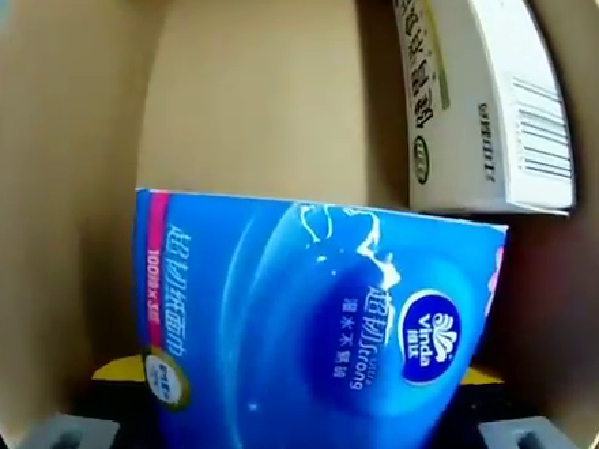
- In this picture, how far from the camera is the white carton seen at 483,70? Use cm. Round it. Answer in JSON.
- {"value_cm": 5}
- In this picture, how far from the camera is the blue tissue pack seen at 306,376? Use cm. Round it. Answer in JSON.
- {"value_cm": 6}
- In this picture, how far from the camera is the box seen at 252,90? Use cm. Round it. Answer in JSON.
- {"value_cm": 11}
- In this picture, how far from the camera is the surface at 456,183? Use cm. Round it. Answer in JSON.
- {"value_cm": 7}
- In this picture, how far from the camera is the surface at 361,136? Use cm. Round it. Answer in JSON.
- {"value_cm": 11}
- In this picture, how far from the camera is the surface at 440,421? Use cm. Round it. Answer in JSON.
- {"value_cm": 6}
